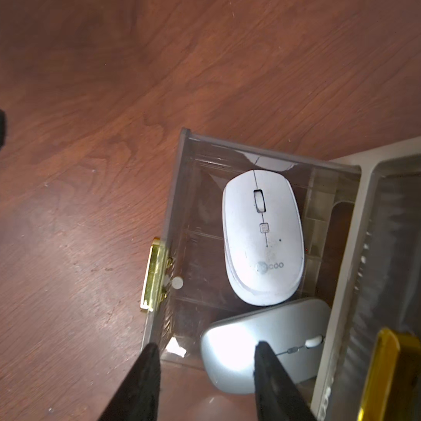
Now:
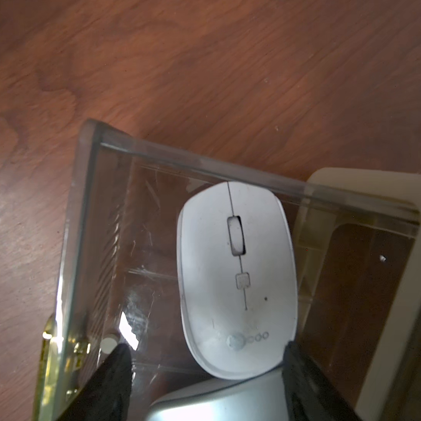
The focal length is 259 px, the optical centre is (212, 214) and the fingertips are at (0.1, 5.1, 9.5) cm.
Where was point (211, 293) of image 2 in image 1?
[244, 236]
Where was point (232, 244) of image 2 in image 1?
[257, 205]
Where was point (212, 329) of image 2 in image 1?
[246, 260]
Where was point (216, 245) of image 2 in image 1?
[246, 206]
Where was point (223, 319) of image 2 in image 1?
[252, 253]
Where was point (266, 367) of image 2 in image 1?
[284, 295]
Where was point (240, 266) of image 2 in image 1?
[262, 219]
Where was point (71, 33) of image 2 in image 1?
[163, 93]
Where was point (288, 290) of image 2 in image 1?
[295, 236]
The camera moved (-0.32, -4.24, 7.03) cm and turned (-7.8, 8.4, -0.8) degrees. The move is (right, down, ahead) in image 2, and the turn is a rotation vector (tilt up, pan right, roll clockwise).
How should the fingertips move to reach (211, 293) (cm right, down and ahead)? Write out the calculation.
In image 1: (244, 236)
Lens distortion: small
Corrected for the turn = (244, 236) rotated by (7.8, -8.4, 0.8) degrees = (206, 201)
Shift in y = 201 - 293 = -92 px
Pixels from centre = 201 - 214 = -13 px
Depth = (focal length × move down - pixels from centre × move ahead) / shift = (259 × (-4.24) - (-13) × 7.03) / (-92) = (-1098.16 - (-91.39)) / (-92) = -1006.77 / (-92) = 10.9 cm
Right of the camera ≈ -0.1 cm
Down from the camera ≈ 3.1 cm
From the fingertips = (right, down, depth) - fingertips = (-0.1, 3.1, 10.9) - (0.1, 5.1, 9.5) = (-0.2, -2.0, 1.4) cm
Would the fingertips close on that exact spot? no
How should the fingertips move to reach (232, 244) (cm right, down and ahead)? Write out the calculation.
In image 1: (257, 205)
Lens distortion: small
Corrected for the turn = (257, 205) rotated by (7.8, -8.4, 0.8) degrees = (219, 170)
Shift in y = 170 - 244 = -74 px
Pixels from centre = 170 - 214 = -44 px
Depth = (focal length × move down - pixels from centre × move ahead) / shift = (259 × (-4.24) - (-44) × 7.03) / (-74) = (-1098.16 - (-309.32)) / (-74) = -788.84 / (-74) = 10.7 cm
Right of the camera = (x - centre x) × depth / focal length = (232 - 212) × 10.7 / 259 = 0.8 cm
Down from the camera = (y - centre y) × depth / focal length = (244 - 214) × 10.7 / 259 = 1.2 cm
From the fingertips = (right, down, depth) - fingertips = (0.8, 1.2, 10.7) - (0.1, 5.1, 9.5) = (0.7, -3.9, 1.2) cm
Would the fingertips close on that exact spot? no
